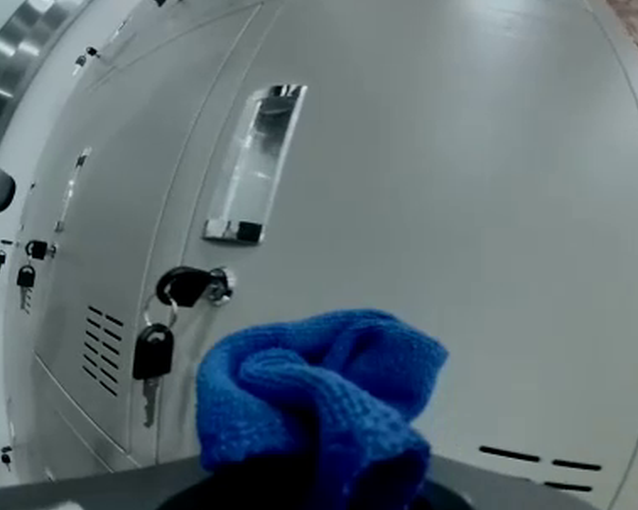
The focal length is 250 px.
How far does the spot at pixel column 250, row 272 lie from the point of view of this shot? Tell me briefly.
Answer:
About 128mm.
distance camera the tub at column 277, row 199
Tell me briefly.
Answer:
The camera can't see the tub from here.
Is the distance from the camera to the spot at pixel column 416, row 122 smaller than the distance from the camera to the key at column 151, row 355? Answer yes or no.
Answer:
no
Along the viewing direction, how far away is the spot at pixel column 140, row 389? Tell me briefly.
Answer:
I'd estimate 136mm.
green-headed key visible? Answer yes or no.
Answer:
no
